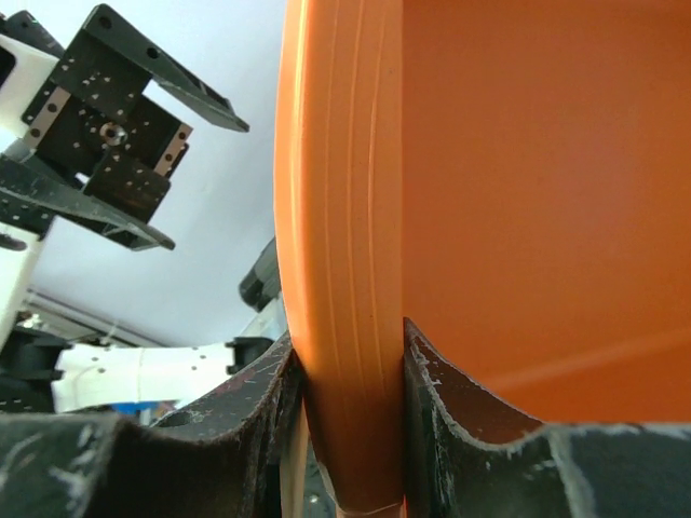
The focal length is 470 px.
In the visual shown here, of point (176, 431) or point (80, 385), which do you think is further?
point (80, 385)

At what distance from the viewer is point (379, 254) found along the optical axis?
103 mm

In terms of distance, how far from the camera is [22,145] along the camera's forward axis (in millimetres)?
322

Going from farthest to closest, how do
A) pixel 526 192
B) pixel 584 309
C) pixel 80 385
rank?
pixel 80 385 > pixel 584 309 > pixel 526 192

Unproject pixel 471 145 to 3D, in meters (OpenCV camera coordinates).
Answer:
(0.056, -0.051, 0.206)

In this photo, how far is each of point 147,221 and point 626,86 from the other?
1.083 feet

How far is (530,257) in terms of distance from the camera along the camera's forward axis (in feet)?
0.750

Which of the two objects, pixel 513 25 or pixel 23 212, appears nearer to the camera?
pixel 513 25

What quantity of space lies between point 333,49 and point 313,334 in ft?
0.192

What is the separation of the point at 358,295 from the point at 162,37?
0.690 m

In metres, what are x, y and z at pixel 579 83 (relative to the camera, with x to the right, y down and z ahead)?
(0.112, -0.084, 0.217)

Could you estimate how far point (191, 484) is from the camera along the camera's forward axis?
0.046 metres

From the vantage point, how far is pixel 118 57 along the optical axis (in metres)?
0.330

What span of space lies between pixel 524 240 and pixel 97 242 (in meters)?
0.755

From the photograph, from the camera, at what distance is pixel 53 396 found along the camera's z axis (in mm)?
526

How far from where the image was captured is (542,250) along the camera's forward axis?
9.07 inches

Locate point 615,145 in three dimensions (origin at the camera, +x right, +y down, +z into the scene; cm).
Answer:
(14.0, -5.9, 23.3)

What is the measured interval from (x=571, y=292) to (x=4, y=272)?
0.484 meters

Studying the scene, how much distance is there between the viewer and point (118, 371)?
0.552 m

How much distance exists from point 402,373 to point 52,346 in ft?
1.861

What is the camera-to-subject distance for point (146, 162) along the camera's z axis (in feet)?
1.202

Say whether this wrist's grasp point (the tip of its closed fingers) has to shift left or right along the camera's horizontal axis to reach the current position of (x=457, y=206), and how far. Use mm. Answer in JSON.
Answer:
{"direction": "right", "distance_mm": 47}

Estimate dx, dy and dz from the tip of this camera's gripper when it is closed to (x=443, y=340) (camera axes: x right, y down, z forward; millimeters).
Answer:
(42, 16, 66)

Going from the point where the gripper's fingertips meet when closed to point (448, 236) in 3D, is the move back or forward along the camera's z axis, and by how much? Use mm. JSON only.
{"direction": "forward", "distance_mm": 60}

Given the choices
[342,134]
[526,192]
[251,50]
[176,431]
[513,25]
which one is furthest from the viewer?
[251,50]

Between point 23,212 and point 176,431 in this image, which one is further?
point 23,212

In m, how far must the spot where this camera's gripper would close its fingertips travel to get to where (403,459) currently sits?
0.048
